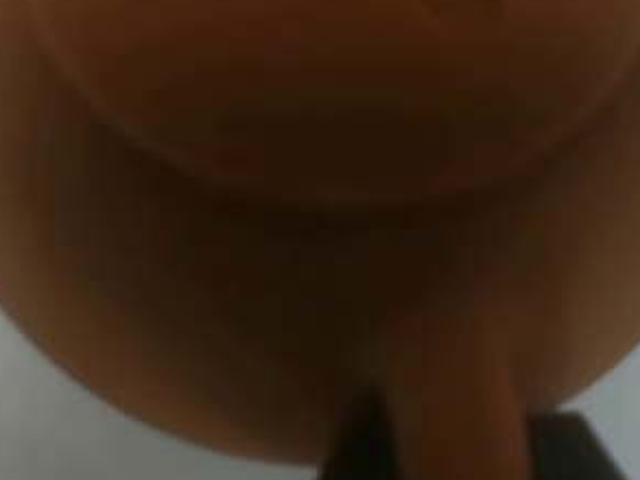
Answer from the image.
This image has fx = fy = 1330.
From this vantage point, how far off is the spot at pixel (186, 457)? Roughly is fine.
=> ~22 cm.
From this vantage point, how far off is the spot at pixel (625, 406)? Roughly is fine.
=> ~29 cm.
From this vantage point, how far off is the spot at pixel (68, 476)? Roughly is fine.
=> ~21 cm.
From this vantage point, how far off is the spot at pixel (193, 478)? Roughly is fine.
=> ~22 cm.
